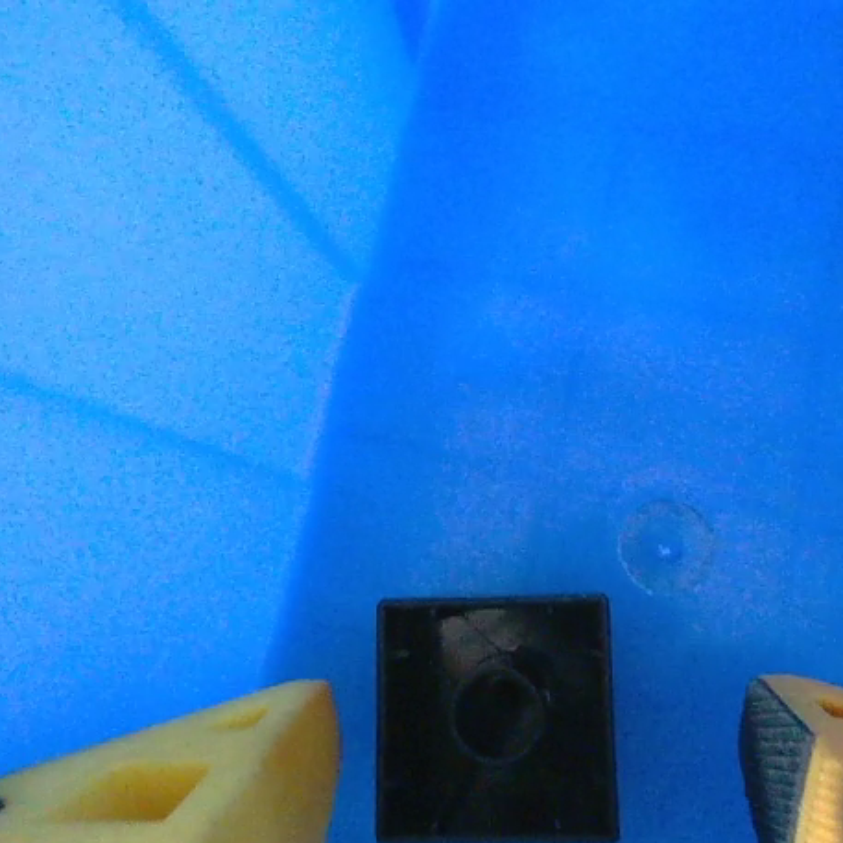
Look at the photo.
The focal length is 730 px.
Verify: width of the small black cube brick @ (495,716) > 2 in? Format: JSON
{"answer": false}

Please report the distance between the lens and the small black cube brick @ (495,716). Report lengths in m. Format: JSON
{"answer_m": 0.099}

